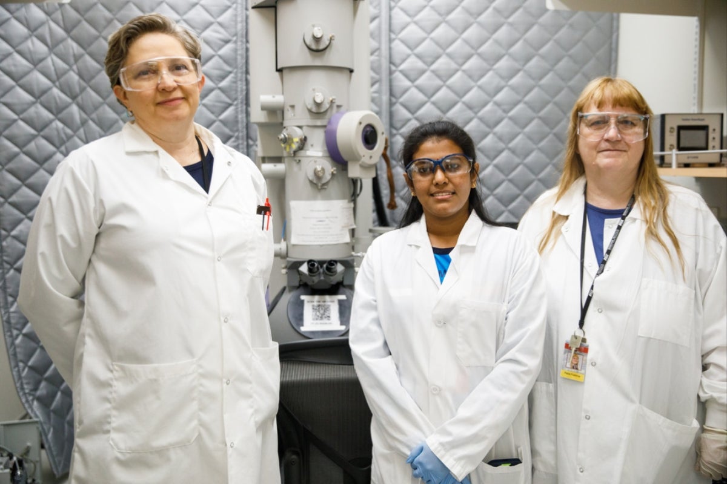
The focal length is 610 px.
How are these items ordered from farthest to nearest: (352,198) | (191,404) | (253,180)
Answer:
(352,198)
(253,180)
(191,404)

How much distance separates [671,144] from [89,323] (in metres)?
1.70

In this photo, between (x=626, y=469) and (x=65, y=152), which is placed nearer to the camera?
(x=626, y=469)

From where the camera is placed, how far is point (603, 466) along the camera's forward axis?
1.34 meters

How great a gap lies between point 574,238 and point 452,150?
36 centimetres

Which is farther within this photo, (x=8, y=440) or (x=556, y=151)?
(x=556, y=151)

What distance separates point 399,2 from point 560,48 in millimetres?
761

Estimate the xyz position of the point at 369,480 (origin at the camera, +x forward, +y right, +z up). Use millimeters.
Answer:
(1676, 17, -657)

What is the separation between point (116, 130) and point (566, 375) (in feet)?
6.66

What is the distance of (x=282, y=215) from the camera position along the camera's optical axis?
7.22 feet

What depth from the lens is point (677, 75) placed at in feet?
7.56

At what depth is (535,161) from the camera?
2.82 m

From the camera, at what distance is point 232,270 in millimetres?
1298

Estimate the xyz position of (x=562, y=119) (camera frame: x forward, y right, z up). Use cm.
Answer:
(281, 92, 57)

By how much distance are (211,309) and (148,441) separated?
11.5 inches

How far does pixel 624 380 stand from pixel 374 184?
4.34ft

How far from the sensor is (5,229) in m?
2.40

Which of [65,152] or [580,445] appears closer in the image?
[580,445]

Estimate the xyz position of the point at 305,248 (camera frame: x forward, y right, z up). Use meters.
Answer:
(1.96, -0.19, -0.02)

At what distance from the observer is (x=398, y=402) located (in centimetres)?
130

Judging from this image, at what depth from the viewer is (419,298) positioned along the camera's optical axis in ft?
4.44

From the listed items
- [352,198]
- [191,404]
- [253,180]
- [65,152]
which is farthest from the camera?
[65,152]

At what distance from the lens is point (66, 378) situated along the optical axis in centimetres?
137
